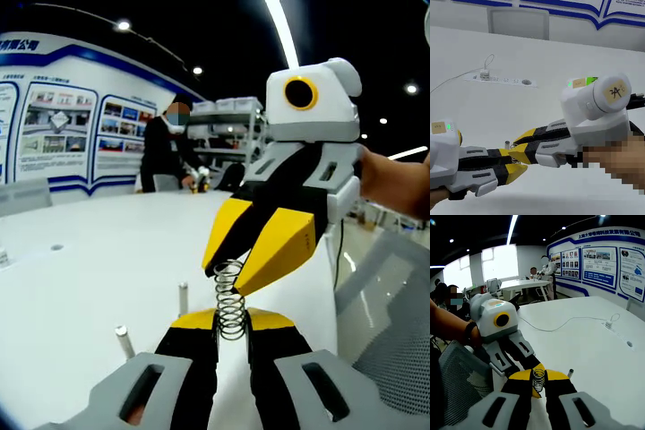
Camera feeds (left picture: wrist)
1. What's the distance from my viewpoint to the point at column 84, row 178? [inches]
73.7in
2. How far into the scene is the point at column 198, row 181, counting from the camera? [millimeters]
1509mm
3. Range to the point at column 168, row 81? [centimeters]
247.9cm
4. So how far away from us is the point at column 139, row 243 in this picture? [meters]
0.473m
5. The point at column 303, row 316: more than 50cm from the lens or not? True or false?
false
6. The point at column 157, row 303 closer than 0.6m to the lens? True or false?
true
